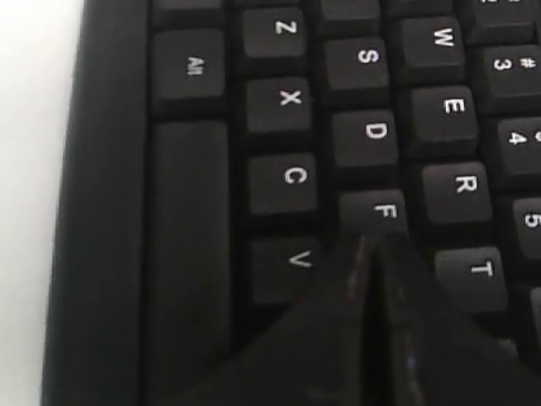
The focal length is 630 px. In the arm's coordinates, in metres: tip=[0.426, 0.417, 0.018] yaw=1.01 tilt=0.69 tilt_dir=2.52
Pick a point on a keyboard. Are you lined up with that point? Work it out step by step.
Keyboard: at (336, 48)
Spot straight below the gripper: (369, 314)
Offset right in the picture ≈ -0.009 m
Offset up in the picture ≈ 0.061 m
Picture right, in the arm's axes = (cos(yaw), sin(yaw)) = (cos(1.01), sin(1.01)) = (0.532, 0.847)
Picture up, in the arm's axes = (-sin(yaw), cos(yaw)) = (-0.847, 0.532)
Move = offset right × picture right + offset up × picture up = -0.009 × (0.532, 0.847) + 0.061 × (-0.847, 0.532) = (-0.056, 0.025) m
Target = tip + move = (0.426, 0.417) + (-0.056, 0.025) = (0.370, 0.442) m
Length of the move = √((-0.056)² + 0.025²) = 0.061 m
Lined up (within 0.02 m)? 0.061 ≥ 0.02, so no
